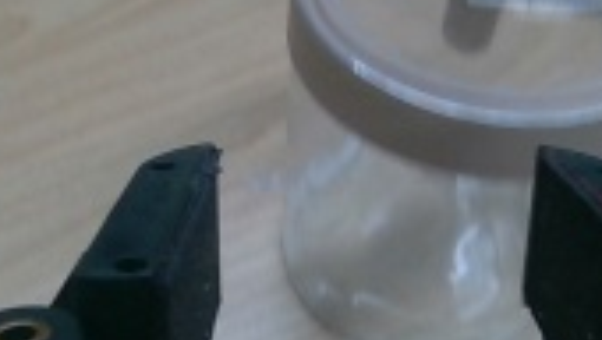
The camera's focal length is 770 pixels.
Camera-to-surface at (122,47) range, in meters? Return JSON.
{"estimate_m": 0.278}
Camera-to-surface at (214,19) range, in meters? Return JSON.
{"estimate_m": 0.291}
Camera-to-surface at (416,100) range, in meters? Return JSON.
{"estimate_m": 0.154}
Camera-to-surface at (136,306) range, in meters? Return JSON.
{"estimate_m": 0.074}
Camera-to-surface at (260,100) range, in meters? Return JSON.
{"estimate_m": 0.263}
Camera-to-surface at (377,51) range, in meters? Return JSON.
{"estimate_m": 0.156}
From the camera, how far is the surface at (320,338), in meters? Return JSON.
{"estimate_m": 0.206}
